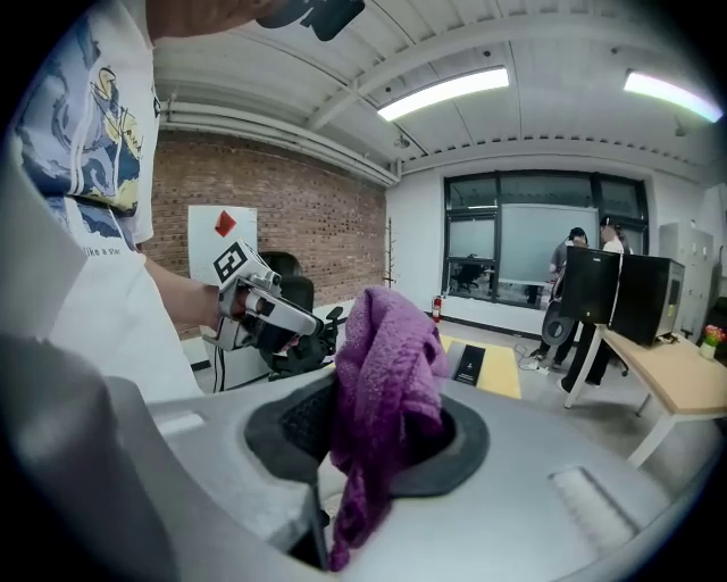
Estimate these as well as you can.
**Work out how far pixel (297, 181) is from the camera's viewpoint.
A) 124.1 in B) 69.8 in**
B) 69.8 in

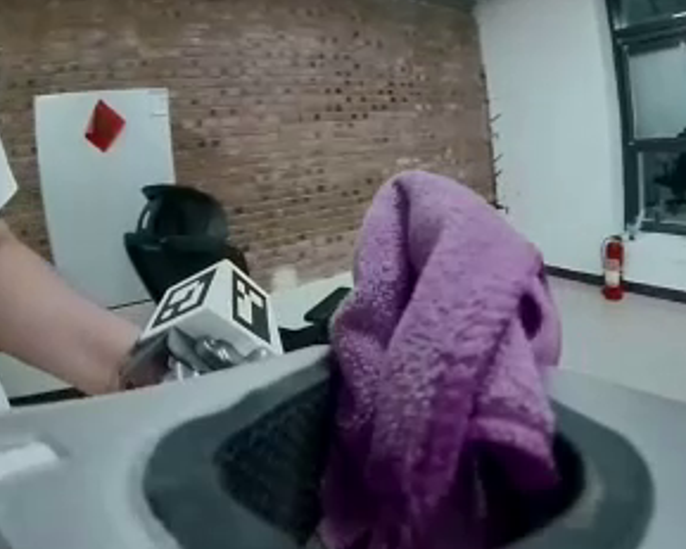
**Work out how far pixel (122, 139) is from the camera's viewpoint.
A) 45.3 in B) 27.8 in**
A) 45.3 in

